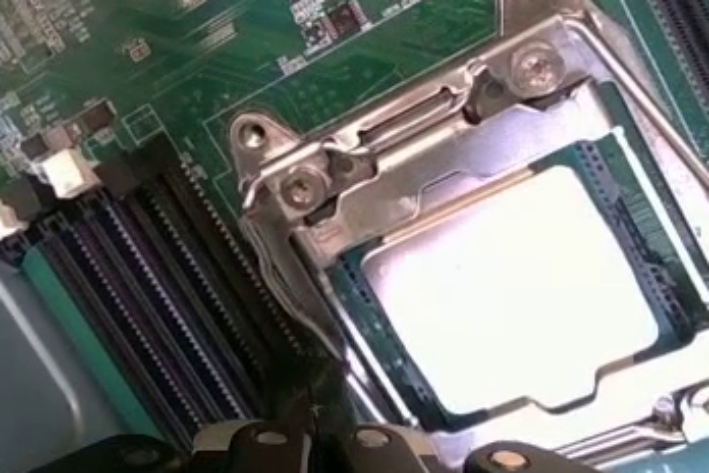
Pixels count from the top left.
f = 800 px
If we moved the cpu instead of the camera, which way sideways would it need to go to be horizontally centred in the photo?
left
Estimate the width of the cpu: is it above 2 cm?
yep
